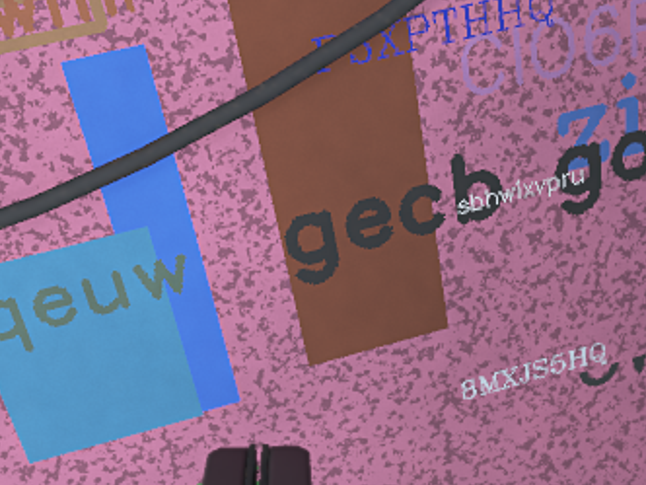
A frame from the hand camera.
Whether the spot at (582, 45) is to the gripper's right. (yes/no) Yes.
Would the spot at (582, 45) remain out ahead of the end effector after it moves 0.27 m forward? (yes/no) No.
